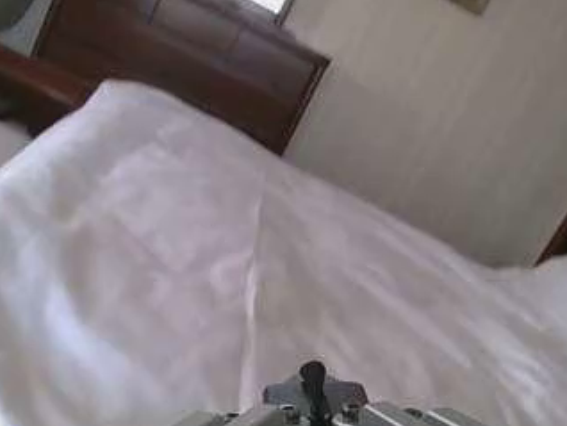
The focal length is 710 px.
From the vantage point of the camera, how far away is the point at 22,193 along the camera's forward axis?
2.360 feet

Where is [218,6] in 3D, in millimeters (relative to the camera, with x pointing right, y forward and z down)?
(-272, 2957, -862)

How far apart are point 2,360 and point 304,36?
3165mm

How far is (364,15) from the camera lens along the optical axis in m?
3.44

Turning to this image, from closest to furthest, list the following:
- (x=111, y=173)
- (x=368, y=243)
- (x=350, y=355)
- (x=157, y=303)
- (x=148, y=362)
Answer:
1. (x=148, y=362)
2. (x=157, y=303)
3. (x=350, y=355)
4. (x=111, y=173)
5. (x=368, y=243)

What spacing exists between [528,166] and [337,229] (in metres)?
2.76

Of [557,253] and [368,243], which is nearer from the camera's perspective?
[368,243]

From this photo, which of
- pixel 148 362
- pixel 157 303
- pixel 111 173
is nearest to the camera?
pixel 148 362

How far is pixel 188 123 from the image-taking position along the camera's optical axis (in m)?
1.41

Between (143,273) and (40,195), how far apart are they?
0.16 meters

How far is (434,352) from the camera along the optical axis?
0.87 metres

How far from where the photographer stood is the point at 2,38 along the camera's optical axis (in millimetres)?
3114

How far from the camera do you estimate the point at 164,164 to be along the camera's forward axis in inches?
41.60

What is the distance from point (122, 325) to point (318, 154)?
308.8cm

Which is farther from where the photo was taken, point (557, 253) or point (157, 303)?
point (557, 253)

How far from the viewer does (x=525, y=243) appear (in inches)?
149.02

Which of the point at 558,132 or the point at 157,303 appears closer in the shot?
the point at 157,303

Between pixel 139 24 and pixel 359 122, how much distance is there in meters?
1.20

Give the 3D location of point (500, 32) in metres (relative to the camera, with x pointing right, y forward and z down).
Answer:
(1.062, 3.494, -0.883)

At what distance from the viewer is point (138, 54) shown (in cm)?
298.9

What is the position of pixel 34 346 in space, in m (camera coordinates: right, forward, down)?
(-0.172, 0.480, 0.093)

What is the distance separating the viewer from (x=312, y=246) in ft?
3.45

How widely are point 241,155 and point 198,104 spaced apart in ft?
5.67
